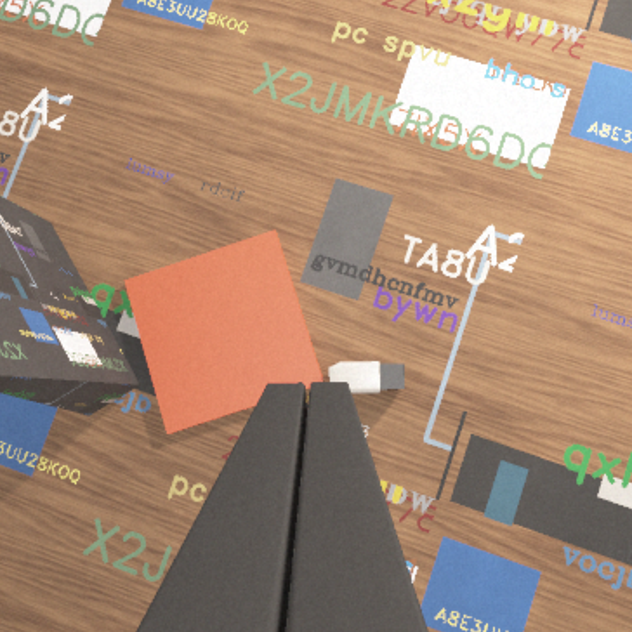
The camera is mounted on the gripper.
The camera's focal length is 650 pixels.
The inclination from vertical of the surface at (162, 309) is 90°.
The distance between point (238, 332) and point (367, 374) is 8.2 centimetres.
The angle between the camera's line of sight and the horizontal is 81°.
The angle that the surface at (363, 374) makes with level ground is 1°.
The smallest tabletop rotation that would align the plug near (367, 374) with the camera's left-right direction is 1°.
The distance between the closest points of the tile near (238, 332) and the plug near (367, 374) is 0.4 centimetres.
